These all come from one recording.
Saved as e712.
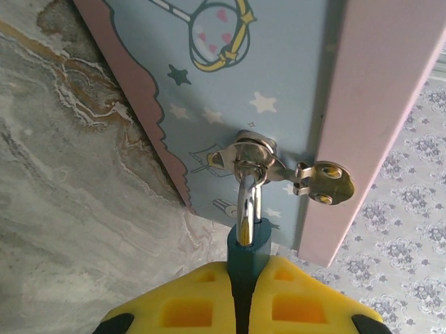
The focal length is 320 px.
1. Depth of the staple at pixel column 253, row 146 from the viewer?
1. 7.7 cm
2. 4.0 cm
1.
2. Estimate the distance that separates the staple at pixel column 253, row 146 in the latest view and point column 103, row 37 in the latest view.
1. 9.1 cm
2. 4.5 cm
2.
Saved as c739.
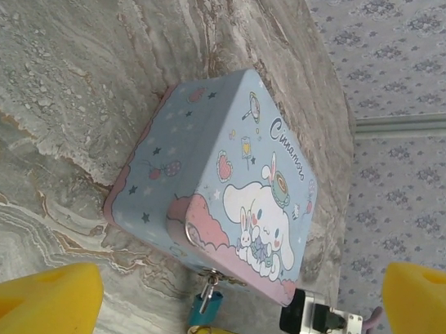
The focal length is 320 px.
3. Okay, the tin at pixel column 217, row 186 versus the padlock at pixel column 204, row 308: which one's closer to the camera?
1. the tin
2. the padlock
1.
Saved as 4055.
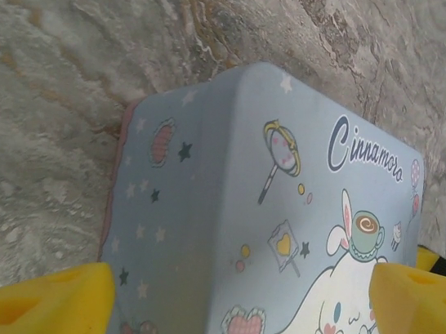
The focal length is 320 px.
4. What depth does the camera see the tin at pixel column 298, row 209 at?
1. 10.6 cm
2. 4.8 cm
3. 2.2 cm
1.
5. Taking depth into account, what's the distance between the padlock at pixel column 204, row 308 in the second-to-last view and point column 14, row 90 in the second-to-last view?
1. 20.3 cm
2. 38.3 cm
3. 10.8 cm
1.
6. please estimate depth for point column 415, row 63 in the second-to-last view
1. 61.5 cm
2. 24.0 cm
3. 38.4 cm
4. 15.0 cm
1.
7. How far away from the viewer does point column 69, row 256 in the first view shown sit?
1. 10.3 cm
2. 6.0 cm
1.
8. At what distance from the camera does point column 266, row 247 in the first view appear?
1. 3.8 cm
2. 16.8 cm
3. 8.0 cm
3.
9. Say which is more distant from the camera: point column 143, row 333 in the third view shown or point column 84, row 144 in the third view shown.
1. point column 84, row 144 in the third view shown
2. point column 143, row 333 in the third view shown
1.
